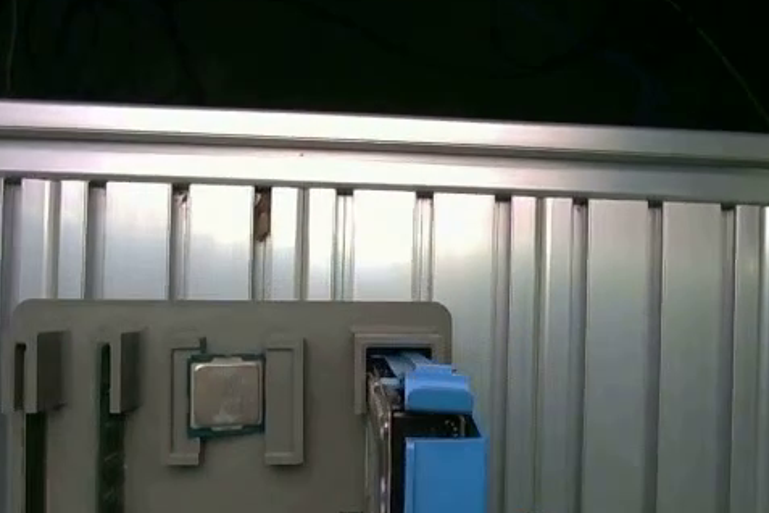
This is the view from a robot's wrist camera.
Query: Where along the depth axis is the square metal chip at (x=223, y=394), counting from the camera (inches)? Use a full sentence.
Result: The square metal chip at (x=223, y=394) appears at a camera distance of 11.6 inches.
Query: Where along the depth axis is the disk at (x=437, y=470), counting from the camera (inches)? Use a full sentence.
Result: The disk at (x=437, y=470) appears at a camera distance of 6.2 inches.
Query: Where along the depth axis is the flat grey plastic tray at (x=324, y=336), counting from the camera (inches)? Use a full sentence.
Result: The flat grey plastic tray at (x=324, y=336) appears at a camera distance of 12.1 inches.
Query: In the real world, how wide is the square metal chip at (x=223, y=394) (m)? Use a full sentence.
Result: The square metal chip at (x=223, y=394) is approximately 0.032 meters in width.
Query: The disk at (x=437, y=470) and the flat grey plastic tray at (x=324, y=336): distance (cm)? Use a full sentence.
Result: The Euclidean distance from the disk at (x=437, y=470) to the flat grey plastic tray at (x=324, y=336) measures 15.9 centimeters.
